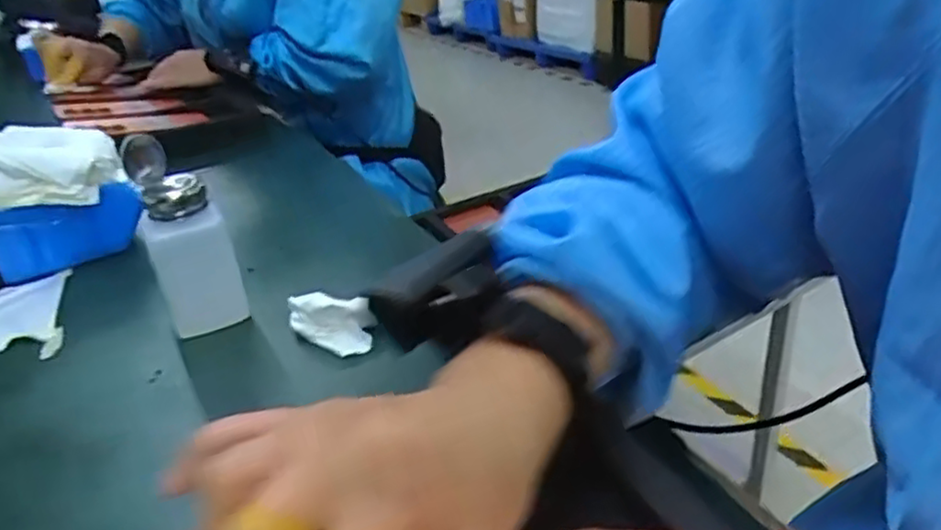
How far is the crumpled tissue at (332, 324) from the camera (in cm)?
45.9
